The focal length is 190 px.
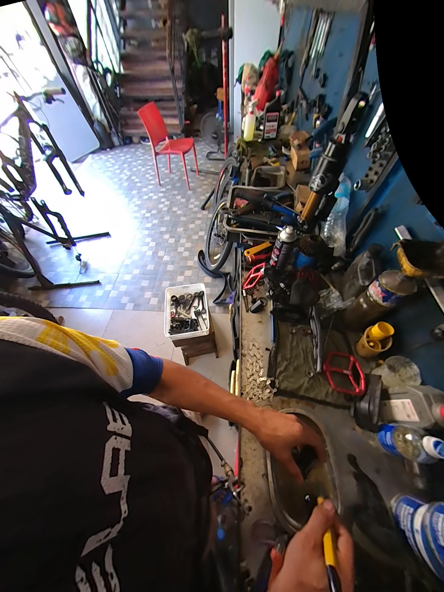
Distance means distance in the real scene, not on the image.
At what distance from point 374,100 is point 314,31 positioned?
3.373 ft

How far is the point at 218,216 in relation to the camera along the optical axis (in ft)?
6.13

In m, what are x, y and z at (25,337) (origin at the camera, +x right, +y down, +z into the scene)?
(-0.179, 0.038, 0.173)

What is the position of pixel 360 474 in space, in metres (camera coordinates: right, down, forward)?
(0.322, 0.415, 0.441)

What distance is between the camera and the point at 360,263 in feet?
1.92

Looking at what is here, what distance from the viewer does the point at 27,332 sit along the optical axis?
0.596ft

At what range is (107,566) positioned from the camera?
16.9 cm

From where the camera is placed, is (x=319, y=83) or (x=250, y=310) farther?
(x=319, y=83)

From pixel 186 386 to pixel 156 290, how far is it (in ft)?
4.98

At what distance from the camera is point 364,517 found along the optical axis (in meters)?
0.39

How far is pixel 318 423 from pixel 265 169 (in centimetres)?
130.0

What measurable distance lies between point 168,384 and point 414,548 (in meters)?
0.55

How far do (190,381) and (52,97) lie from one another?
7.106 feet

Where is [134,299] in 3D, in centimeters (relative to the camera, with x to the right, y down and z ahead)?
(-80.0, 3.3, 173.9)

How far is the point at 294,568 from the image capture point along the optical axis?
273mm

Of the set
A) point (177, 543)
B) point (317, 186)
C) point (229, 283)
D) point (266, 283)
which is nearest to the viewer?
point (177, 543)

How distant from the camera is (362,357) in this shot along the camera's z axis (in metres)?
0.57

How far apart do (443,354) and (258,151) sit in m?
1.56

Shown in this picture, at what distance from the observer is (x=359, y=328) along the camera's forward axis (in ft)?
1.98

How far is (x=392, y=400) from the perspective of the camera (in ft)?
1.51

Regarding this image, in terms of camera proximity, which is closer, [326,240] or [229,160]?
[326,240]

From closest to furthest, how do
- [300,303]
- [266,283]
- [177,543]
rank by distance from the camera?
[177,543], [300,303], [266,283]

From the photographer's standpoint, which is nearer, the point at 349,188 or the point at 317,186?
the point at 317,186
